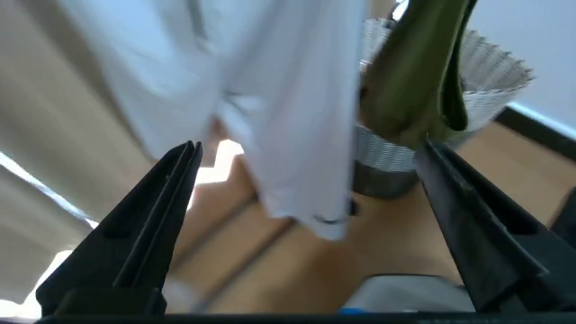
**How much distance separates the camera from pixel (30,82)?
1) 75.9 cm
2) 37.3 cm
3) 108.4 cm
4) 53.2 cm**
4)

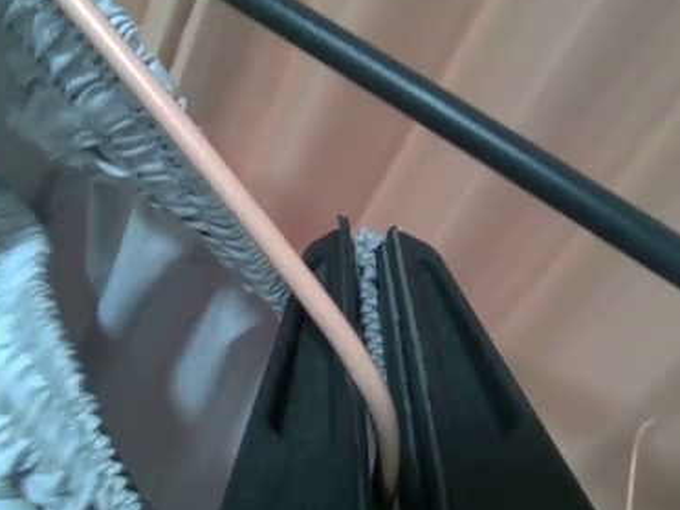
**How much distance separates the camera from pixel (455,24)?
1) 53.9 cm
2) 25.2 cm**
1)

